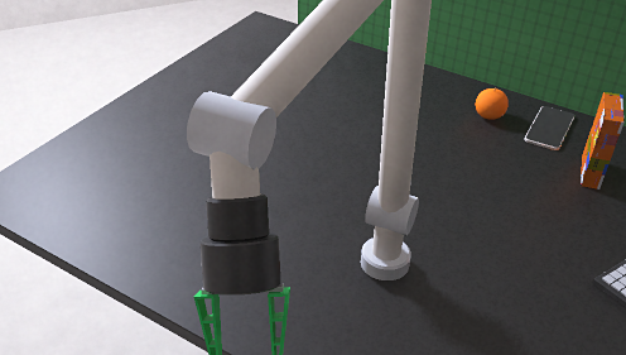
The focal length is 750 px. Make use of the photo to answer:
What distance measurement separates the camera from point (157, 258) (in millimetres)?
1352

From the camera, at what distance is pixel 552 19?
197.2cm

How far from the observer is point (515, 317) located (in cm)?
127.1

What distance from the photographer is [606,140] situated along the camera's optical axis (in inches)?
58.74

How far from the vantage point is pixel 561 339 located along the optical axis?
123.7 cm

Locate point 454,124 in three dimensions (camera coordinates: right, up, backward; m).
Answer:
(0.321, 0.119, -1.733)

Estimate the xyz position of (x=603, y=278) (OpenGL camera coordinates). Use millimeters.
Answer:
(508, -178, -1330)

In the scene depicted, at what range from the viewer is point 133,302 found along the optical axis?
4.173 feet

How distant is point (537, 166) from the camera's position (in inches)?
63.64

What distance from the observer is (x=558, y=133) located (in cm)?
170.3

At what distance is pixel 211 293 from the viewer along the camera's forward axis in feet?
2.63

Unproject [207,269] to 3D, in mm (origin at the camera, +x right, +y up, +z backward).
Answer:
(-111, -97, -778)
